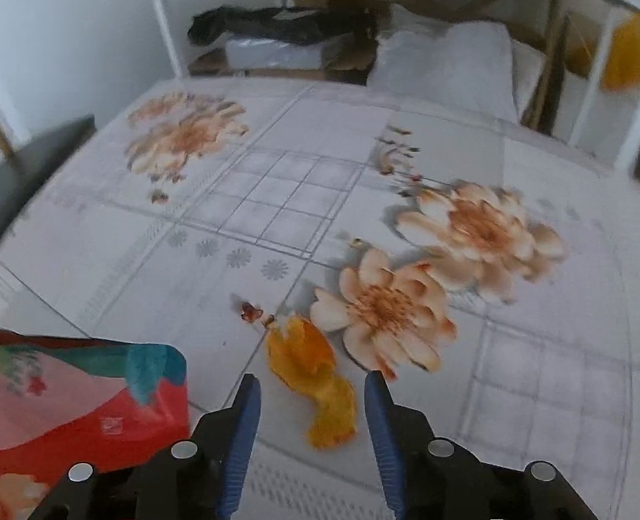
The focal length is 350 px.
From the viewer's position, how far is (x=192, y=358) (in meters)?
0.148

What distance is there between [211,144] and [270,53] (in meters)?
0.677

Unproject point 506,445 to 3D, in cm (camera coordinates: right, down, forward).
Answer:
(7.8, 7.3, 11.2)

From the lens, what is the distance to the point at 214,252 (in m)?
0.190

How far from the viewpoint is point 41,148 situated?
0.512 m

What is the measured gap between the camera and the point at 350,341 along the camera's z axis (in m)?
0.150

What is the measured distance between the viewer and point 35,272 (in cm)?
19.5

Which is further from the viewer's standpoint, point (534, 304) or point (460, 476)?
point (534, 304)

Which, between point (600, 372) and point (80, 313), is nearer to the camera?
point (600, 372)

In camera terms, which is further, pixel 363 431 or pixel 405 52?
pixel 405 52

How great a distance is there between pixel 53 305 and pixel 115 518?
0.577 ft

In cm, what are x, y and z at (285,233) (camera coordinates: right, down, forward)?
(-2.0, -1.5, 19.5)

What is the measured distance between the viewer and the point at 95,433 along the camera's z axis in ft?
0.365

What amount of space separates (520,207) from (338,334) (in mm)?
149

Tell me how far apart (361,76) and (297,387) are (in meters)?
0.906

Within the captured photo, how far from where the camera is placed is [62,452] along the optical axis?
10.4 cm

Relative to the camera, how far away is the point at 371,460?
4.54 inches

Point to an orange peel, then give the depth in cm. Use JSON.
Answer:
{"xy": [316, 380], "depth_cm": 13.8}
